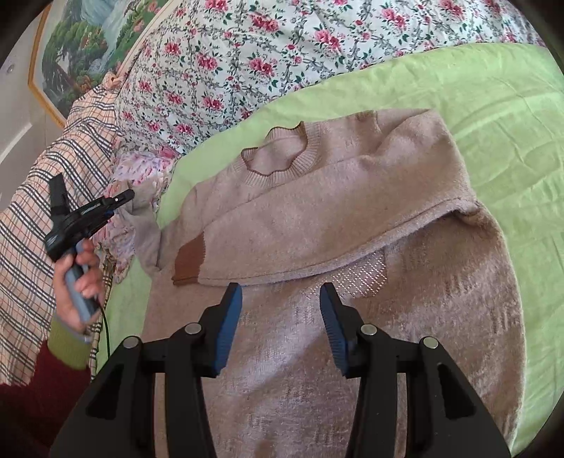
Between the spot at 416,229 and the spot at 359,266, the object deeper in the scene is the spot at 359,266.
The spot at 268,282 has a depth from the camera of 0.209 meters.
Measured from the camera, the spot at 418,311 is 0.118 meters away.
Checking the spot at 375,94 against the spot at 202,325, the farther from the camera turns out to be the spot at 375,94.
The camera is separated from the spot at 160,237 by 0.433 meters.
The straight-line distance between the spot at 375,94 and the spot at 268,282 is 0.315 meters.
